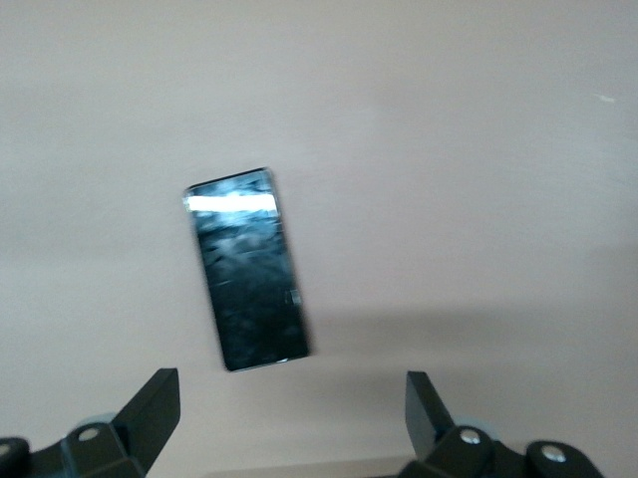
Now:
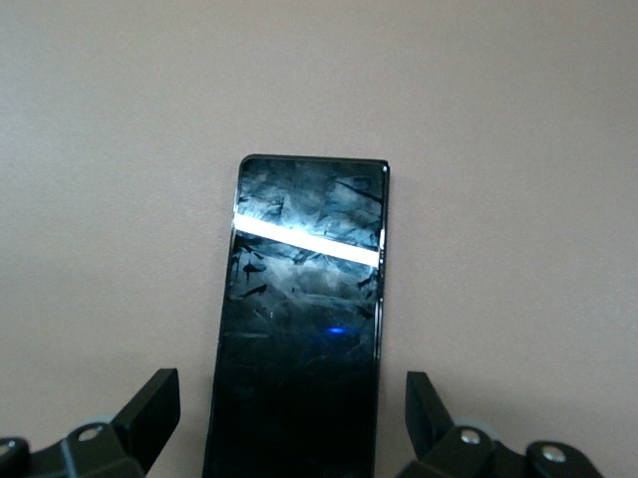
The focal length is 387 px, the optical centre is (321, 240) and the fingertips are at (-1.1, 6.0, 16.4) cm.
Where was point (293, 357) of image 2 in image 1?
[247, 287]
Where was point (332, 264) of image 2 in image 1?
[252, 233]
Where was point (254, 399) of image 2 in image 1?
[236, 313]
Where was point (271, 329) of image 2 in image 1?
[232, 276]
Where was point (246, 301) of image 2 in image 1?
[214, 266]
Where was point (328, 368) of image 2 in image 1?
[267, 286]
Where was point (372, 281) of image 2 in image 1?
[275, 236]
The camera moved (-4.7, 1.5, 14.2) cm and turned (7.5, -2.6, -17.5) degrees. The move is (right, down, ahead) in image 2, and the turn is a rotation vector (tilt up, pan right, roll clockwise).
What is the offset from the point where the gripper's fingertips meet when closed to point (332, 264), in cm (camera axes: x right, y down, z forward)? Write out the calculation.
Match in image 1: (252, 233)
Lens distortion: small
Corrected for the turn = (252, 233) rotated by (-7.5, 2.6, 17.5) degrees = (267, 265)
Shift in x = 267 - 332 = -65 px
Pixels from centre = 267 - 321 = -54 px
Depth = (focal length * move right - pixels from centre * move ahead) / shift = (387 * (-4.7) - (-54) * 14.2) / (-65) = (-1818.9 - (-766.8)) / (-65) = -1052.1 / (-65) = 16.2 cm
Right of the camera = (x - centre x) * depth / focal length = (332 - 321) * 16.2 / 387 = 0.5 cm
Down from the camera = (y - centre y) * depth / focal length = (264 - 240) * 16.2 / 387 = 1.0 cm
Offset = (right, down, depth) - fingertips = (0.5, 1.0, 16.2) - (-1.1, 6.0, 16.4) = (1.6, -5.0, -0.2) cm
If I closed now, would that point be between the fingertips? no
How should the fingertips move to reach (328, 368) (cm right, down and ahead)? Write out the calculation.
Match in image 1: (267, 286)
Lens distortion: small
Corrected for the turn = (267, 286) rotated by (-7.5, 2.6, 17.5) degrees = (264, 321)
Shift in x = 264 - 328 = -64 px
Pixels from centre = 264 - 321 = -57 px
Depth = (focal length * move right - pixels from centre * move ahead) / shift = (387 * (-4.7) - (-57) * 14.2) / (-64) = (-1818.9 - (-809.4)) / (-64) = -1009.5 / (-64) = 15.8 cm
Right of the camera = (x - centre x) * depth / focal length = (328 - 321) * 15.8 / 387 = 0.3 cm
Down from the camera = (y - centre y) * depth / focal length = (368 - 240) * 15.8 / 387 = 5.2 cm
Offset = (right, down, depth) - fingertips = (0.3, 5.2, 15.8) - (-1.1, 6.0, 16.4) = (1.4, -0.8, -0.6) cm
If I closed now, would that point be between the fingertips? yes
